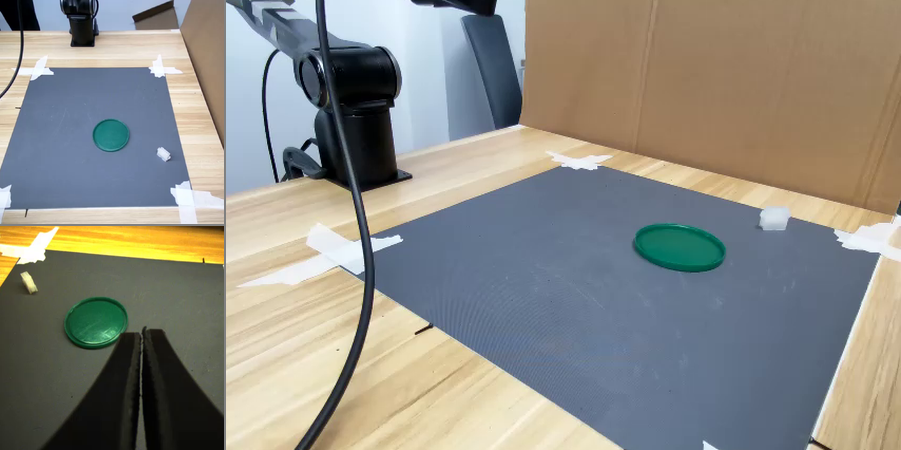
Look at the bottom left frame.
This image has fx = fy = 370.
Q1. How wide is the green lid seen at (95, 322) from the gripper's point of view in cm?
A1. Looks like 7.3 cm.

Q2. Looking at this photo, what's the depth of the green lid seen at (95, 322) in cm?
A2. The camera is 42.8 cm from the green lid seen at (95, 322).

